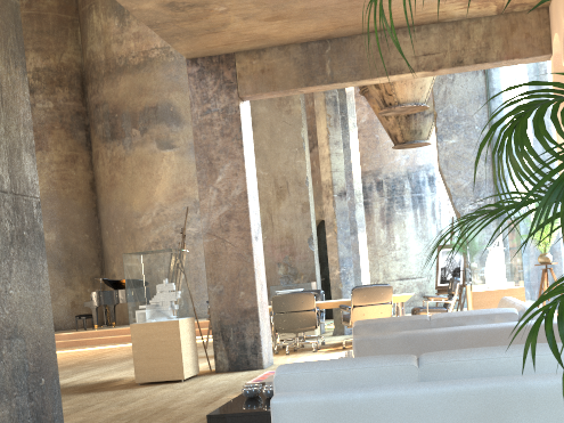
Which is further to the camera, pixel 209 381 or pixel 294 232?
pixel 294 232

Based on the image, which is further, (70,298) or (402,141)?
(70,298)

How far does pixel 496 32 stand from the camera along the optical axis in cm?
1198

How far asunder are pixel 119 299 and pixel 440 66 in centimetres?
1468

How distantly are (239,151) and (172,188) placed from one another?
1418 cm

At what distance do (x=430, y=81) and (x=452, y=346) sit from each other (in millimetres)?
10526

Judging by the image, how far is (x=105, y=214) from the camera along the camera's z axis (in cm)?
2758

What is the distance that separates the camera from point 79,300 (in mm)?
27558

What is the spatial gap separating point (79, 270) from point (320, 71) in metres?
16.9

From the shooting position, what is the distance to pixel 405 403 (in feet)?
11.1

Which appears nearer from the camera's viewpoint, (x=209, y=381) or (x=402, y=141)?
(x=209, y=381)

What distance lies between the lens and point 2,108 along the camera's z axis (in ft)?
17.9

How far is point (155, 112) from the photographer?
26534mm

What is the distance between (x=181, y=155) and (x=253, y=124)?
7.23 meters

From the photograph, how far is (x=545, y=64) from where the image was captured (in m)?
27.8

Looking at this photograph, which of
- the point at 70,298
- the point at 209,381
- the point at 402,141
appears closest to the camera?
the point at 209,381

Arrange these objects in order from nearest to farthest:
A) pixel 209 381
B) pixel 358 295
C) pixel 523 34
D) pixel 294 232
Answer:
pixel 209 381 → pixel 523 34 → pixel 358 295 → pixel 294 232

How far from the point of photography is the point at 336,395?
3427mm

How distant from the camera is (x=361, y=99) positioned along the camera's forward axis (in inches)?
1013

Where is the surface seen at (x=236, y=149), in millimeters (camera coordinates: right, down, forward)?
(-559, -734, 12388)

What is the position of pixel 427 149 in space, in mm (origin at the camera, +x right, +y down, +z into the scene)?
(3628, -1492, 25640)

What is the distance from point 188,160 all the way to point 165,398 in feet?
55.8

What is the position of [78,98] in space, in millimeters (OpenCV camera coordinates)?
(-5708, -3117, 28470)
